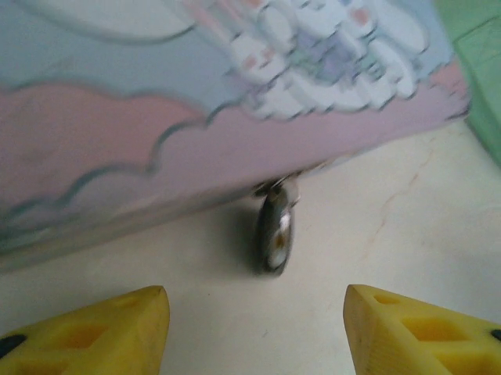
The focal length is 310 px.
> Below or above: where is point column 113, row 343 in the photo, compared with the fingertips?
Below
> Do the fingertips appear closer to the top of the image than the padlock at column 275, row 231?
No
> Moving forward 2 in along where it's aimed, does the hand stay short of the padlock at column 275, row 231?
No
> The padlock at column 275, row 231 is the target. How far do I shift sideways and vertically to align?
Right 0.3 in, up 0.5 in
